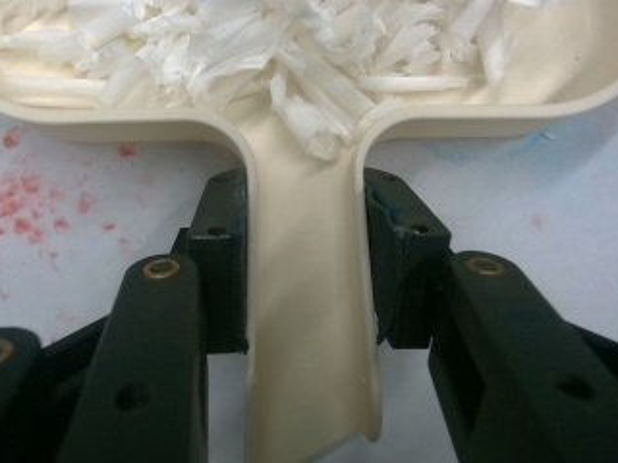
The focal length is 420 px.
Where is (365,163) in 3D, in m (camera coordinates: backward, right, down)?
(-0.107, 0.014, -0.017)

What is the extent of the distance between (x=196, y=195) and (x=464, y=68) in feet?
0.245

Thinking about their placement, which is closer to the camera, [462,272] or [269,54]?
[462,272]

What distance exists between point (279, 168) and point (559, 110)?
6.2 centimetres

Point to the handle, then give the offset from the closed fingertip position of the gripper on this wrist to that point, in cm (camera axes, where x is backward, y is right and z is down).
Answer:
(309,319), offset (1.2, 0.3, 2.5)

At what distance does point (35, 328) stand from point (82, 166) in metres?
0.044

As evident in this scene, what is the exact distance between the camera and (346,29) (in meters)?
0.097

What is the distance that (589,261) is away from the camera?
0.114m

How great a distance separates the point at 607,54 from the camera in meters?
0.104

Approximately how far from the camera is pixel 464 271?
0.233 feet

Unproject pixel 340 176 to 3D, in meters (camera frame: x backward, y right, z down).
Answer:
(-0.101, 0.007, -0.013)

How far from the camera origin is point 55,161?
11.0 centimetres

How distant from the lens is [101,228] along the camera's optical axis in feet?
0.354

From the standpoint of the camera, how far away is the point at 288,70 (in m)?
0.098

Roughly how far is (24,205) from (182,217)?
0.142 feet

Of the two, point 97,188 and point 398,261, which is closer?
point 398,261

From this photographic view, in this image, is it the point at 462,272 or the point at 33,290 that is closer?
the point at 462,272

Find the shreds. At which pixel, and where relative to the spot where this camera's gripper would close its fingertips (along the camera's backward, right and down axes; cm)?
(257, 49), offset (1.0, -0.9, -3.8)

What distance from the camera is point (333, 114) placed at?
0.101 m
